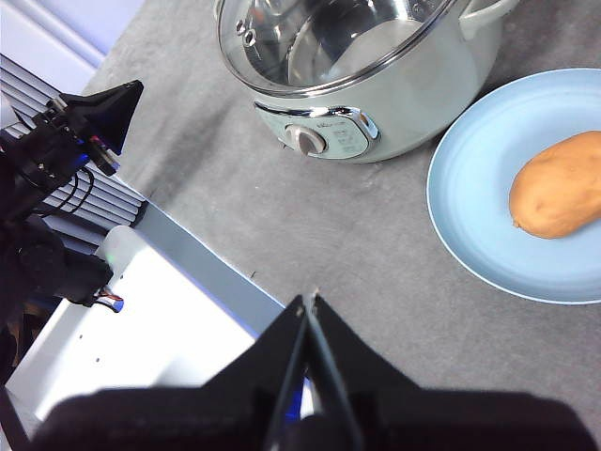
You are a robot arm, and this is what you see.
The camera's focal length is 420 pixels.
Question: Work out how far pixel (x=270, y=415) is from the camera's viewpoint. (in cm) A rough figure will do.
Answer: Around 7 centimeters

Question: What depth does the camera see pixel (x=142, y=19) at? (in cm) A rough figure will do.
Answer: Around 76 centimeters

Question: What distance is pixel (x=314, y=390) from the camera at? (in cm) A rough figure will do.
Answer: Around 11 centimeters

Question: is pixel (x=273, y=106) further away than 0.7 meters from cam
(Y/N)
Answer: N

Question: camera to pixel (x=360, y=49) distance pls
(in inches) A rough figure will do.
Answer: Around 19 inches

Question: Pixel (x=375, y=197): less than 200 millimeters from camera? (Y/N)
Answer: N

